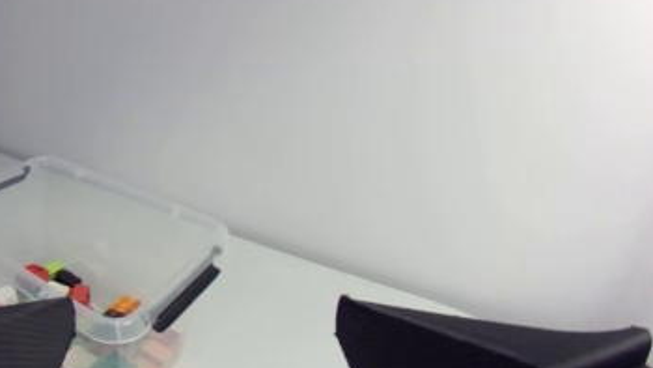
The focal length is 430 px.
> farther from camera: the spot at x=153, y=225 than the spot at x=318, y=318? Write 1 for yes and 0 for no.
0
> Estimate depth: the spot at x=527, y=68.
Looks like 57.8 cm.
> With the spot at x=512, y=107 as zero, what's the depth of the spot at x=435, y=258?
It's 10.4 cm deeper.
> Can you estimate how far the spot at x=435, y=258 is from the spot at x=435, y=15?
Around 38.6 cm, point to point.
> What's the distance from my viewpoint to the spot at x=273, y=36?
Roughly 62.3 cm from the viewpoint.
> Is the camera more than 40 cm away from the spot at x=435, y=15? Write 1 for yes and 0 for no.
1
